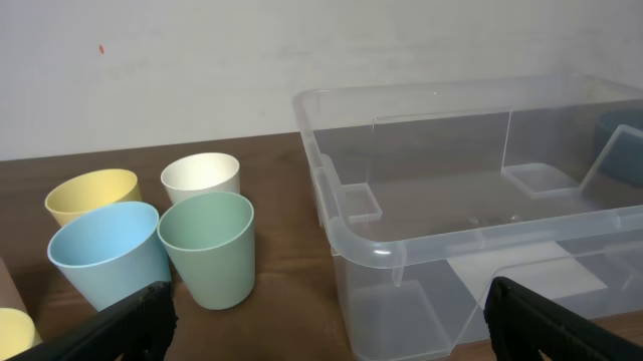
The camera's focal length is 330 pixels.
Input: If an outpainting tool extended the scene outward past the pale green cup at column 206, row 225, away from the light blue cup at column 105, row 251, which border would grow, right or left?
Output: right
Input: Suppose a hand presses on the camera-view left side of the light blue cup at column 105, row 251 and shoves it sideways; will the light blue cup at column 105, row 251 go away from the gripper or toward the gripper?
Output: toward the gripper
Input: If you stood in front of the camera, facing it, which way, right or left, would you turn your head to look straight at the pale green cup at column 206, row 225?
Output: right
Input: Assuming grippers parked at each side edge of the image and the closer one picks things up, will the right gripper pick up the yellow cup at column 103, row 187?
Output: no
